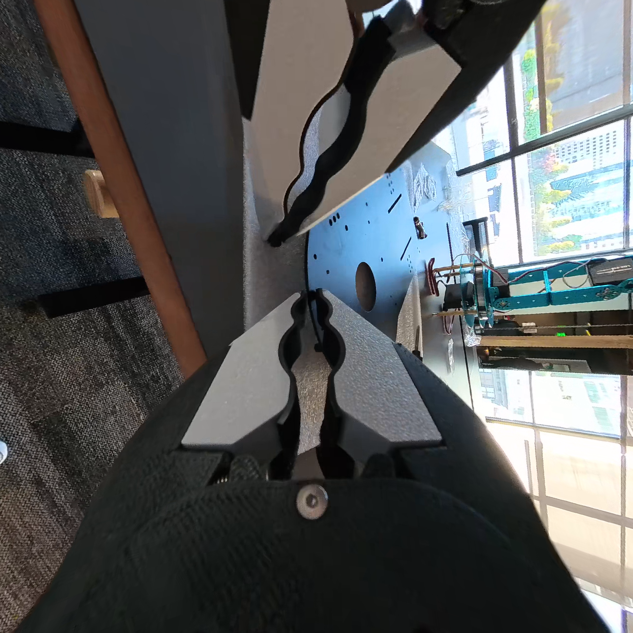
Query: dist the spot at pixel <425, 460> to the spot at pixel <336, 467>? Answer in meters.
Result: 0.148 meters.
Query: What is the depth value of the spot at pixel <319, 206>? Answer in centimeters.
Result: 12.4 centimeters.
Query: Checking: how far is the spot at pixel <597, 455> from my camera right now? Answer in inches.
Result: 127.6 inches.
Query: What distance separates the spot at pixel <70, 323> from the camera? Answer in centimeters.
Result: 87.2 centimeters.
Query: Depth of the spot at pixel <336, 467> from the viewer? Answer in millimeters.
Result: 188 millimeters.
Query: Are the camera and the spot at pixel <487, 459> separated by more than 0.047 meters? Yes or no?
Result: Yes.
